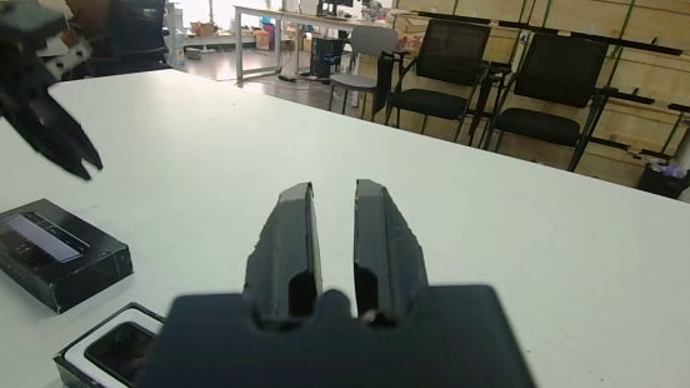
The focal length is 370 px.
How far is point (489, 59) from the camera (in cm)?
264.4
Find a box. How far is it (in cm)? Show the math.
Pixel: (55, 254)
Edge pixels: (23, 287), (76, 215)
Apparent size = sqrt((76 - 23)**2 + (287 - 215)**2) = 89 px
Actual size ~ 6.4 cm
Depth = focal length * actual size / apparent size = 370 * 6.4 / 89 = 26.6 cm
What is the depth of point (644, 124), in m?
2.241
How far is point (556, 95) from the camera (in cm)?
229.5
